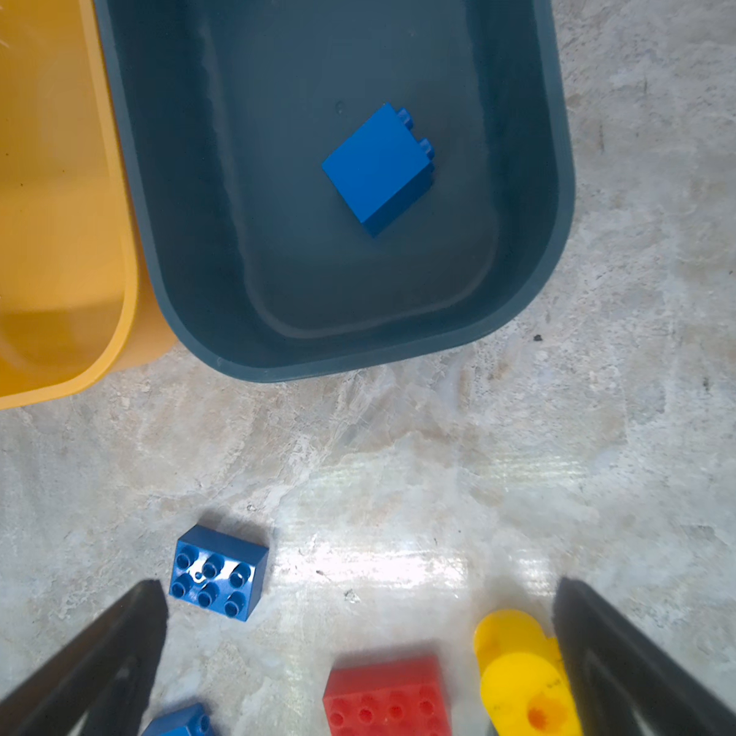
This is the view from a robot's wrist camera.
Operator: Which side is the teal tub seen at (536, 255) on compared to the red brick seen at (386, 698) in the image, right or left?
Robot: Right
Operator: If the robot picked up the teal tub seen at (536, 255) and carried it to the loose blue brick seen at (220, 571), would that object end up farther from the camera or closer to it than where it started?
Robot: Farther
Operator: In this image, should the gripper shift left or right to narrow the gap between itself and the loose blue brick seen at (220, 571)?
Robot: Left
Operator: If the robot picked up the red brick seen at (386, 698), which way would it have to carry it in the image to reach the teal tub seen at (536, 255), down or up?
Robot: Up
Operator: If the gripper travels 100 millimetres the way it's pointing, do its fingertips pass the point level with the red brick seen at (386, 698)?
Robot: Yes
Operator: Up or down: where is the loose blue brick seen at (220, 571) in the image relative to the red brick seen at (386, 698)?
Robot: Up
